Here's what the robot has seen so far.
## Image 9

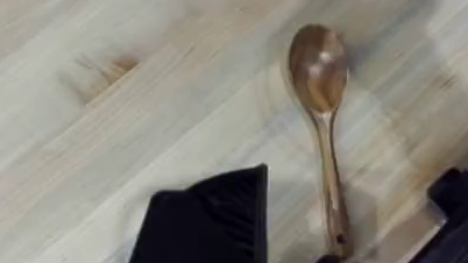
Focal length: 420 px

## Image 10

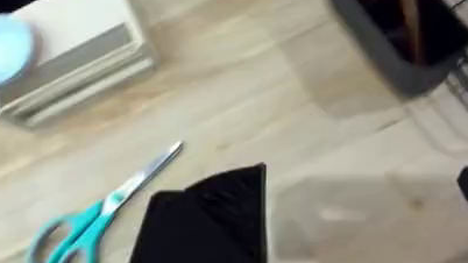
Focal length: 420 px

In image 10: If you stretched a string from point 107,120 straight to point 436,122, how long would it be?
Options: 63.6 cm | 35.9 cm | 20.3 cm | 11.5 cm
35.9 cm
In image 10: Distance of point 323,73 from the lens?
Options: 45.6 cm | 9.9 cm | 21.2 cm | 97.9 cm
45.6 cm
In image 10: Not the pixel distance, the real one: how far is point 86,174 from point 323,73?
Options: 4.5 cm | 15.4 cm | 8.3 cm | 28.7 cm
28.7 cm
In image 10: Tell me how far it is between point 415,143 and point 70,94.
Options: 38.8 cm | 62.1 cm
38.8 cm
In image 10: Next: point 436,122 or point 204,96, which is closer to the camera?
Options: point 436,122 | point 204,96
point 436,122
